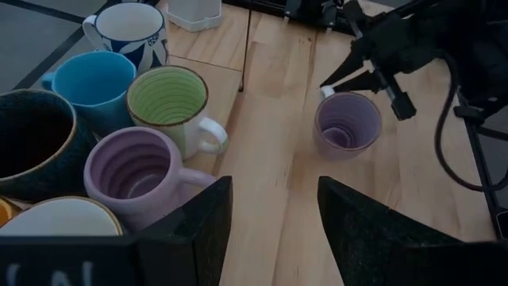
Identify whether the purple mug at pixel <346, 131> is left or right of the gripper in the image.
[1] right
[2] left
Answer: [1]
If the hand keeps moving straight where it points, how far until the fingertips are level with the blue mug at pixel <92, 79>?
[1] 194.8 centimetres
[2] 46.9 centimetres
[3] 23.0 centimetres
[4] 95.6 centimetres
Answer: [3]
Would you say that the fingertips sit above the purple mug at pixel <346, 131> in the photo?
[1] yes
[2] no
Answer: [2]
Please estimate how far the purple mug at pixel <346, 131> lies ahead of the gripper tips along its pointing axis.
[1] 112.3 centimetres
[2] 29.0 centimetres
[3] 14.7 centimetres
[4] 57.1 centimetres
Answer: [2]
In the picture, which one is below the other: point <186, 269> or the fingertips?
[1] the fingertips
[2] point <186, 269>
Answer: [2]
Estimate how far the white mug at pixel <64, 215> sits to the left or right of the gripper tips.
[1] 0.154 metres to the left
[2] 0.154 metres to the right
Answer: [1]
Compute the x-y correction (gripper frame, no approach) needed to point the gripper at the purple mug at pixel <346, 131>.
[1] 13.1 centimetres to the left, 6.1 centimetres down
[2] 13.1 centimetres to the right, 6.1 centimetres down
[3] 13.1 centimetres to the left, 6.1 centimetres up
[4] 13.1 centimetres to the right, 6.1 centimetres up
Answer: [2]
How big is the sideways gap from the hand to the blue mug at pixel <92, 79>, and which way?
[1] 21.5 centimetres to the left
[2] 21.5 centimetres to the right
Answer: [1]
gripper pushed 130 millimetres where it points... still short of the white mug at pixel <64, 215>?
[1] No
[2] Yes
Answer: [1]
